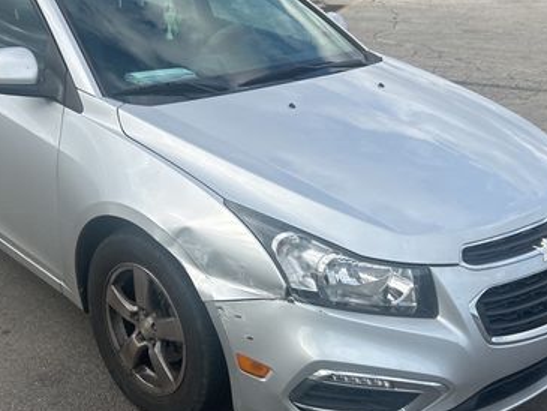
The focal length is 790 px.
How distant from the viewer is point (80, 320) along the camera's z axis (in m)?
3.54

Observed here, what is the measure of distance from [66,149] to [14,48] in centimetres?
48

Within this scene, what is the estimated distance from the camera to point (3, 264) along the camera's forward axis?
403cm

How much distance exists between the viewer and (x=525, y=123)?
3.52 metres

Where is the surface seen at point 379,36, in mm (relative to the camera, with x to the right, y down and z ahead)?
(1480, -2365, 11178)

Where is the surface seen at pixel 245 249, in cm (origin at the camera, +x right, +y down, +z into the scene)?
(-9, 13, 239)

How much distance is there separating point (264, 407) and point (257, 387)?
2.7 inches

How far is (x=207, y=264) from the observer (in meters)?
2.45

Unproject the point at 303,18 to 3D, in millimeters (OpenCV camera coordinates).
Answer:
(153, -967, 4095)

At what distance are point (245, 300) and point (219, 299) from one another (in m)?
0.09

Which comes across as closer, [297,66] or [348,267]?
[348,267]

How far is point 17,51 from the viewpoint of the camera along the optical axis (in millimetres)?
2999

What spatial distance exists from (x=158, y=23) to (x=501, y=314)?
6.21 feet

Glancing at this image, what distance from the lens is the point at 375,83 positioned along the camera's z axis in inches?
141

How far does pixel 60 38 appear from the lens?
3119 millimetres

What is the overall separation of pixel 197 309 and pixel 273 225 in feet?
1.22

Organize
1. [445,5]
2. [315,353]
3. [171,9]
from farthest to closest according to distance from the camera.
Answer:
[445,5]
[171,9]
[315,353]

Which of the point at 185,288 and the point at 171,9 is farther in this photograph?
the point at 171,9

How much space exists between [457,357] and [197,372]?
32.2 inches

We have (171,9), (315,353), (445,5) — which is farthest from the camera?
(445,5)

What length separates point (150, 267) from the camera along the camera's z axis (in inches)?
102

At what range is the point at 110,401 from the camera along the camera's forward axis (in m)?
2.99
